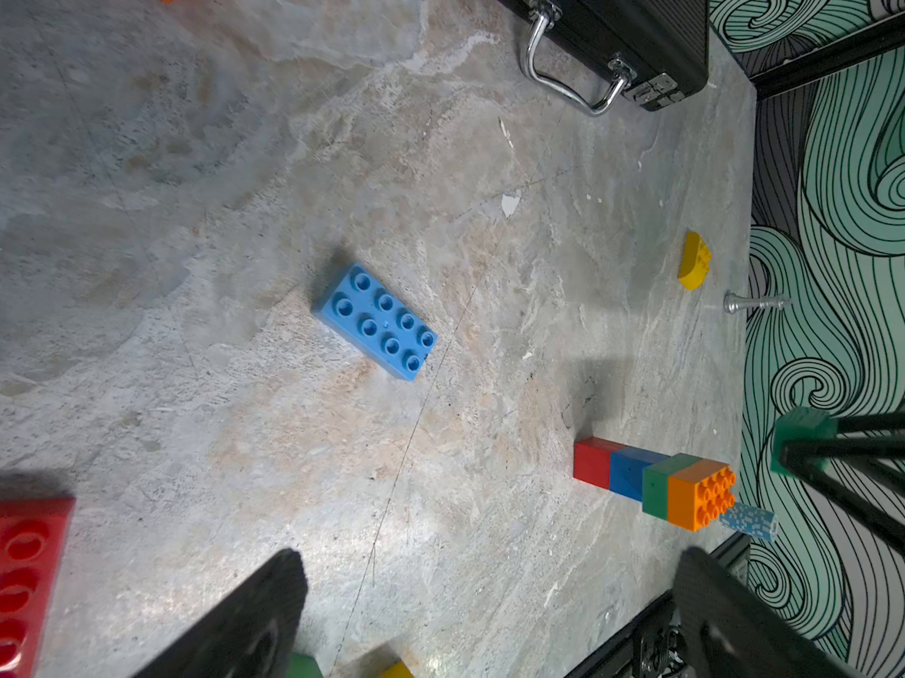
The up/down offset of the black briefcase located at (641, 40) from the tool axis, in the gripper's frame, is 15.6 cm up.
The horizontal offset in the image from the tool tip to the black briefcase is 12.4 cm right.
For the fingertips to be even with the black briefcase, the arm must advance 32.1 cm.
